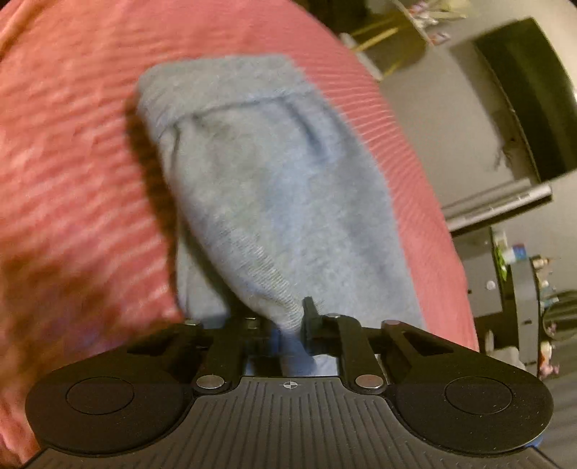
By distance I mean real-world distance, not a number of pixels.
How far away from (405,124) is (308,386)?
186.4 cm

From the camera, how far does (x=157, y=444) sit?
0.039 m

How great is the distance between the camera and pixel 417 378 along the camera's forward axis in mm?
59

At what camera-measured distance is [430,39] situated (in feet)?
3.282

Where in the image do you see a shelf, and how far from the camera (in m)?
[512, 281], 1.228 m

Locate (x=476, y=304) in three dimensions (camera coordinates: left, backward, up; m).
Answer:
(-1.083, -1.285, -0.369)

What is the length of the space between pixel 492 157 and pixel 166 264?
1.868 metres

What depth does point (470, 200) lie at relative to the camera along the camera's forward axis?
1.494 m

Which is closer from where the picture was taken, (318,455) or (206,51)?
(318,455)

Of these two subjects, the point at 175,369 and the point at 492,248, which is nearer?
the point at 175,369

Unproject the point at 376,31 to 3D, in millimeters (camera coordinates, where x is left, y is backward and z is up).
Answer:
(-522, -1237, 1306)

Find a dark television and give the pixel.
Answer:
(530, 97)

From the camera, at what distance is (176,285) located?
12.3cm

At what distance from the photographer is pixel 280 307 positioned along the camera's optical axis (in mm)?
112

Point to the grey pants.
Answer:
(267, 188)

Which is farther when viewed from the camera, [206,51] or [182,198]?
[206,51]

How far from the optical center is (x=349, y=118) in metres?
0.318

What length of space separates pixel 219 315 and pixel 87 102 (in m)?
0.143

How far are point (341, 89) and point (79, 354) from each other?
399 mm

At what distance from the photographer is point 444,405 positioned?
0.157 ft

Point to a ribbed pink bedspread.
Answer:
(72, 119)
